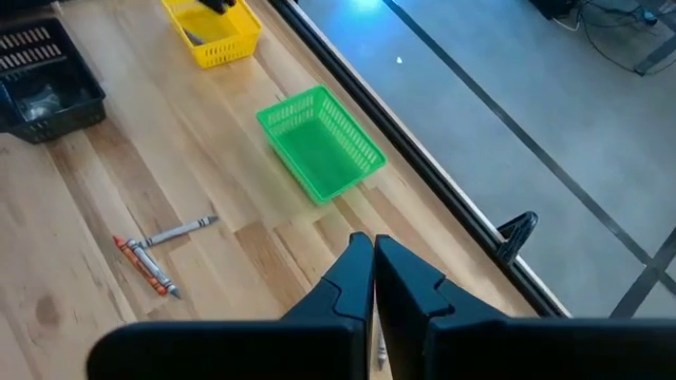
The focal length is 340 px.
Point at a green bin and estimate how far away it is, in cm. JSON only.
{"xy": [332, 156], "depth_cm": 50.5}
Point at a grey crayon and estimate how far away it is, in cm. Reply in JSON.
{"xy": [146, 260], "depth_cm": 38.7}
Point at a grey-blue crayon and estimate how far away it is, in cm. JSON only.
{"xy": [203, 222], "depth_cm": 42.2}
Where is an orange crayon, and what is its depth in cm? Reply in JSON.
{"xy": [120, 242], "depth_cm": 39.1}
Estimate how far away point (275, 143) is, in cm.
44.9
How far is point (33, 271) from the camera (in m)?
0.365
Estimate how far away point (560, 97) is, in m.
2.081
